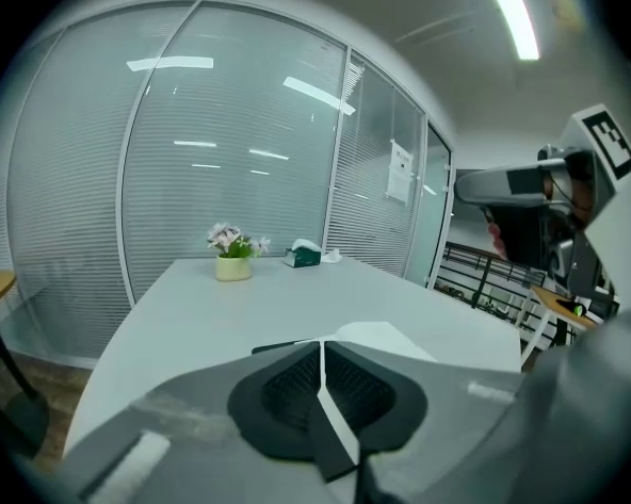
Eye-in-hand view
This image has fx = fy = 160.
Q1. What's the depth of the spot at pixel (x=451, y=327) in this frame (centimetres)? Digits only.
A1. 33.2

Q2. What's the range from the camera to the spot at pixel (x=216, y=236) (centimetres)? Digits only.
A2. 48.5

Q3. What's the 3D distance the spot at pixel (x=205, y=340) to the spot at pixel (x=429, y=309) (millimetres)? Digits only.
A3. 597

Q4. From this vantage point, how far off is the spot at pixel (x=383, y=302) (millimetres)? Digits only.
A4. 465

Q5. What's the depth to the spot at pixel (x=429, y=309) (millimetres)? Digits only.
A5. 431

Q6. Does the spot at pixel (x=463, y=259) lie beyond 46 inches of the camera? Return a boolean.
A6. true

